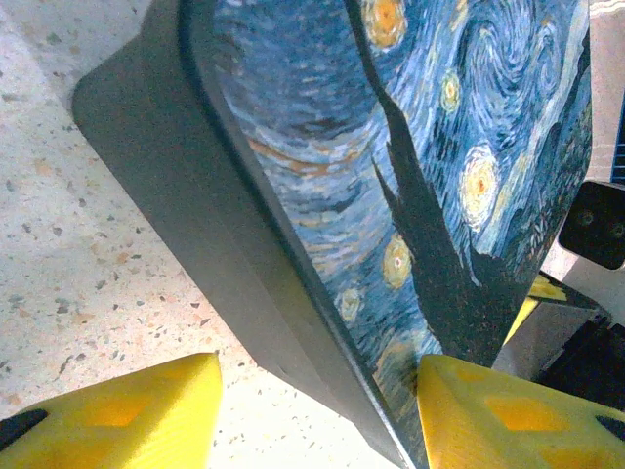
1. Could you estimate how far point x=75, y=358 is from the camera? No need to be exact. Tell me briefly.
It's 11 cm away.
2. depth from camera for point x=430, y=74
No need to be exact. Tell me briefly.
Roughly 8 cm from the viewpoint.
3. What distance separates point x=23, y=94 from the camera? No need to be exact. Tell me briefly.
Maybe 9 cm.
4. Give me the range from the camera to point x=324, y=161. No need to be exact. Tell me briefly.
It's roughly 6 cm from the lens.
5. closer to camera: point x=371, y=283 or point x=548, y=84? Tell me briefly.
Point x=371, y=283 is nearer.
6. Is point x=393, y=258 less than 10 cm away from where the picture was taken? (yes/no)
Yes
